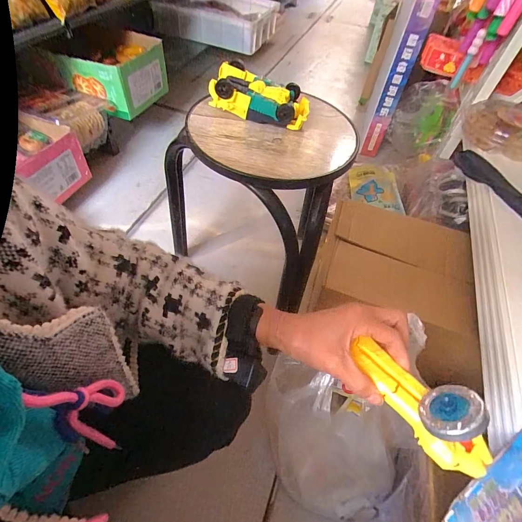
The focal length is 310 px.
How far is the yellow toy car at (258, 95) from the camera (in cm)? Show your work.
Endpoints: (210, 80), (307, 117)
Actual size ≈ 16.9 cm
Size in pixels = √((307 - 210)² + (117 - 80)²) = 104 px
Depth = focal length × actual size / size in pixels = 310 × 16.9 / 104 = 50.4 cm
